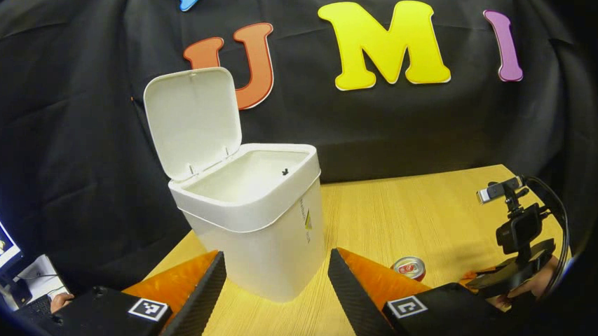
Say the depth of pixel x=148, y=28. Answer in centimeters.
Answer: It's roughly 53.1 centimeters from the lens.
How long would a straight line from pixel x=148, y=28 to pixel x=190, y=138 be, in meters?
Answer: About 0.686 meters apart.
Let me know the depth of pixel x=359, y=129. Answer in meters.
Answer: Roughly 0.599 meters.
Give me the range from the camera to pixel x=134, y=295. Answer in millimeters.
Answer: Maybe 67 millimeters.
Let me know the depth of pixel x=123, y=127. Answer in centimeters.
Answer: Close to 62.6 centimeters.
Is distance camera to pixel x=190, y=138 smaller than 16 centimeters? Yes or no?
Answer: no
